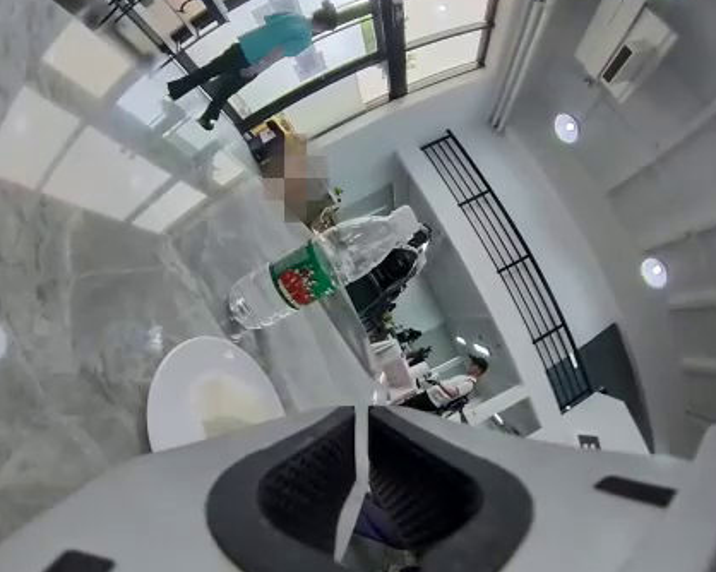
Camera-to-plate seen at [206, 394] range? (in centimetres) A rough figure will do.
Approximately 21 cm

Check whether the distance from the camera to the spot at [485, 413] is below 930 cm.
Yep

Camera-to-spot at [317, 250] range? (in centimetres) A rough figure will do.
Approximately 28 cm

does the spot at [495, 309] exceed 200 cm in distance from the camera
Yep

